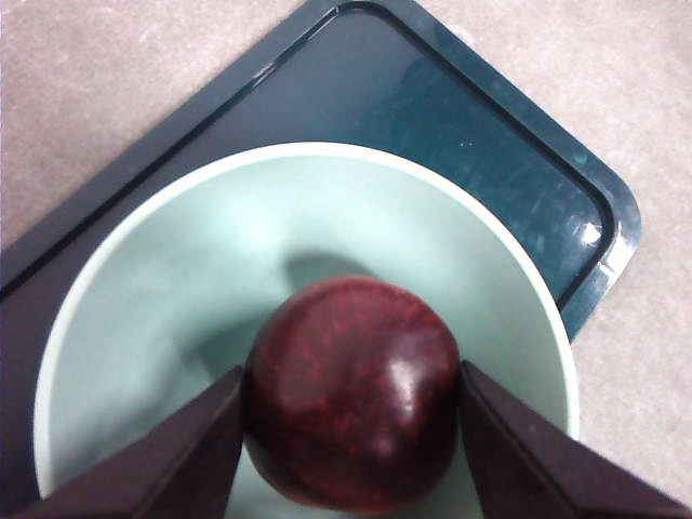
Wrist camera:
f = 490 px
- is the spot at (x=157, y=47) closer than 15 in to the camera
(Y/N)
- Y
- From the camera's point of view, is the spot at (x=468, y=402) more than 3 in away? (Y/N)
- Y
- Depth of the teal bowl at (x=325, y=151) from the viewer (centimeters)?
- About 12.6 cm
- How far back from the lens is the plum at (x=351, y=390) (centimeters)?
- About 10.4 cm
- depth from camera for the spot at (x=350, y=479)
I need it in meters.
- About 0.102 m
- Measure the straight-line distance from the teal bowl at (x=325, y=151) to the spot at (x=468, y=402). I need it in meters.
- About 0.070 m
